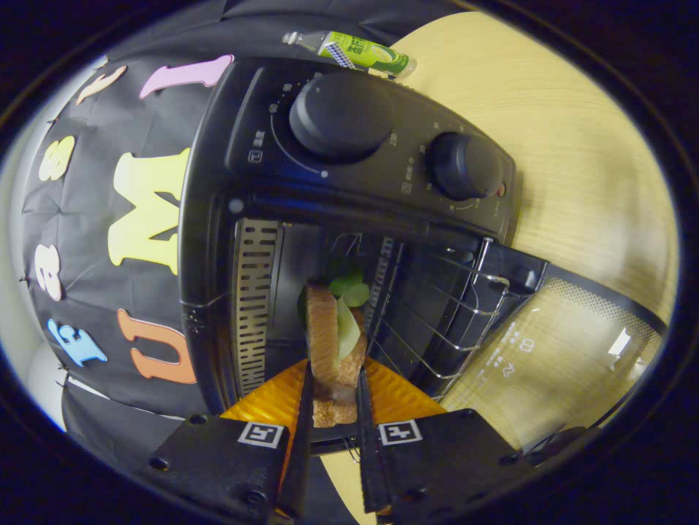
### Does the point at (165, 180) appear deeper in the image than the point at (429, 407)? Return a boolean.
true

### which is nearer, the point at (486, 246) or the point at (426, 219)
point at (426, 219)

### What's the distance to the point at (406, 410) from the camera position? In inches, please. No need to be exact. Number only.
3

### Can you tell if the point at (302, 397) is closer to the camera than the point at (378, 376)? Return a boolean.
true

